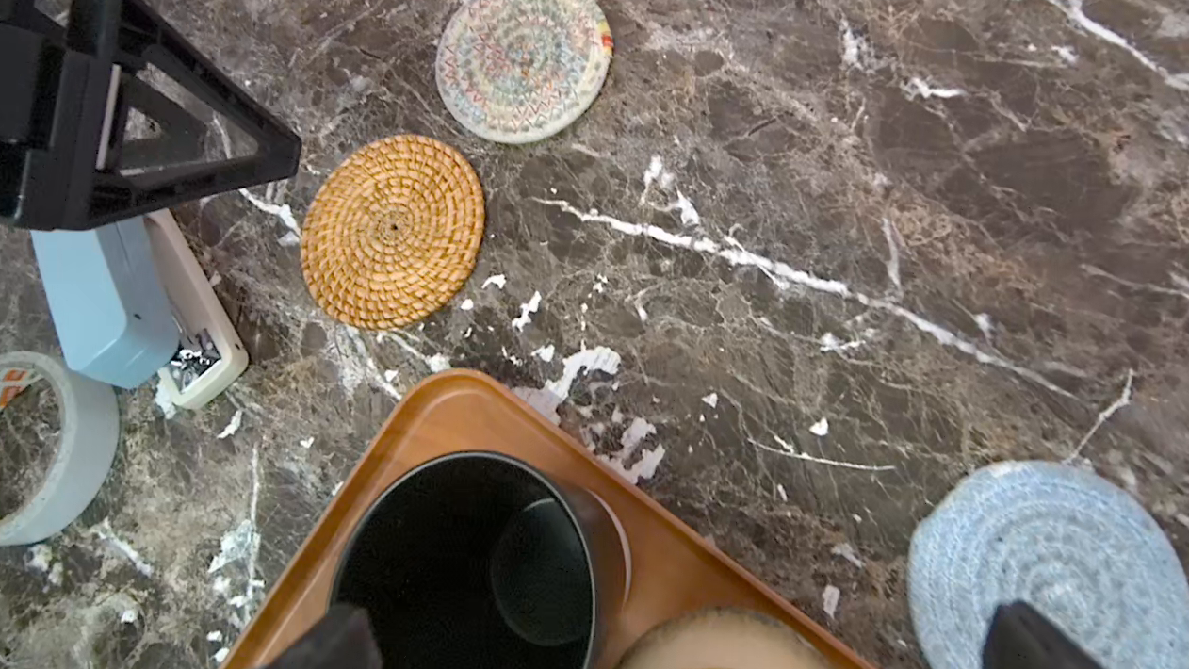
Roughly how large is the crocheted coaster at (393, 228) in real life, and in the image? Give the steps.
Physical span ~ 10.5 cm
Edge pixels: (361, 327), (424, 137)
Span in pixels = sqrt((424 - 361)**2 + (327 - 137)**2) = 200 px
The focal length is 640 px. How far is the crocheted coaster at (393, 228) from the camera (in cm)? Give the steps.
Depth = focal length * physical span / span in pixels = 640 * 10.5 / 200 = 33.6 cm
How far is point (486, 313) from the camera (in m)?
0.334
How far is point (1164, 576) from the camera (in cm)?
25.5
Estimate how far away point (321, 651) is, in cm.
8.2
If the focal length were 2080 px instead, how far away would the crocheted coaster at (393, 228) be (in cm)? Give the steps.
Depth = focal length * physical span / span in pixels = 2080 * 10.5 / 200 = 109.2 cm
